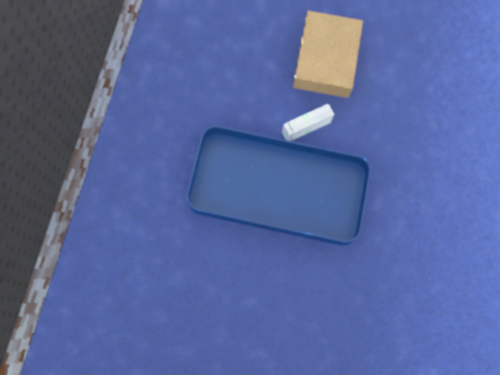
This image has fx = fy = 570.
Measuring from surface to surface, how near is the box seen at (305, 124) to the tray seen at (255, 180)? Around 0.6cm
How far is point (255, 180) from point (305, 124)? Around 9.5cm
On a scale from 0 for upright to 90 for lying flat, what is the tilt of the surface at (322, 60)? Around 90 deg
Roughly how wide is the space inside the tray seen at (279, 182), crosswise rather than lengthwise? Around 10.9cm
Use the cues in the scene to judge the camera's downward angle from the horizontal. Around 75 deg
